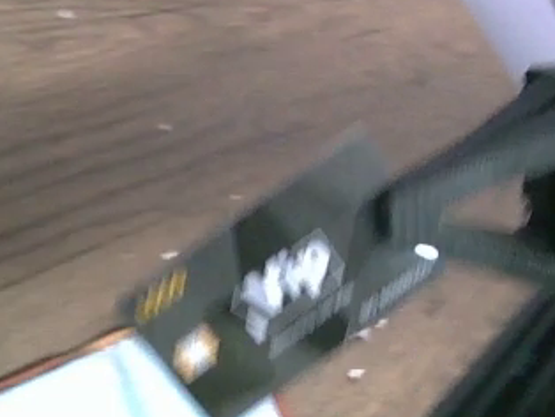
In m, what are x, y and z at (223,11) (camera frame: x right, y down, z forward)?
(-0.038, -0.137, 0.472)

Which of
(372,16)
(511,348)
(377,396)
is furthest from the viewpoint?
(372,16)

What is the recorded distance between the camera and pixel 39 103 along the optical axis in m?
0.356

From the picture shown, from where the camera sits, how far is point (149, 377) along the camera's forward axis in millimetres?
324

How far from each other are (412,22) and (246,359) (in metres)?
0.493

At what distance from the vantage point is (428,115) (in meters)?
0.578

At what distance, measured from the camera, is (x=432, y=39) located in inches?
25.05

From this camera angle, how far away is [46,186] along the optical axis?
341mm

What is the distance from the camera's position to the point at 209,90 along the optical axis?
434 mm

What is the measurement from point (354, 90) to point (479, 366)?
217 millimetres

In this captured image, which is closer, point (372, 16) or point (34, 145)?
point (34, 145)

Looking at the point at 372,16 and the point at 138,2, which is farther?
the point at 372,16

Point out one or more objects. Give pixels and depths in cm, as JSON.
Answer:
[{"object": "dark card", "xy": [267, 304], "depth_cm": 20.0}]

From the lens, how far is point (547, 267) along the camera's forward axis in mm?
199

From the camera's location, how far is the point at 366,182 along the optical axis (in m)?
0.197

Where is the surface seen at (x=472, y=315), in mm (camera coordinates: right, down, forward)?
(140, 76, 504)

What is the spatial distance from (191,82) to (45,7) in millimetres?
97

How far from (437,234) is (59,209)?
0.209 meters
